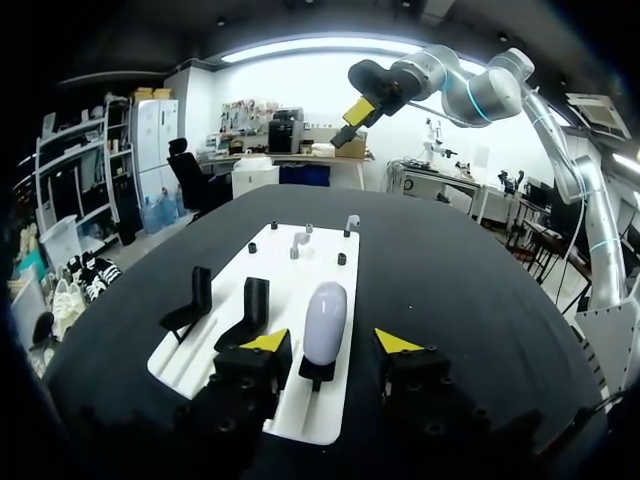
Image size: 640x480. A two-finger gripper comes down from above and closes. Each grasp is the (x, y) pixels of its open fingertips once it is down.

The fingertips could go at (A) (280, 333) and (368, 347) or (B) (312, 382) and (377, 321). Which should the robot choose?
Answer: A

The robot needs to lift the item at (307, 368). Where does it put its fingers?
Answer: [[290, 331], [359, 343]]

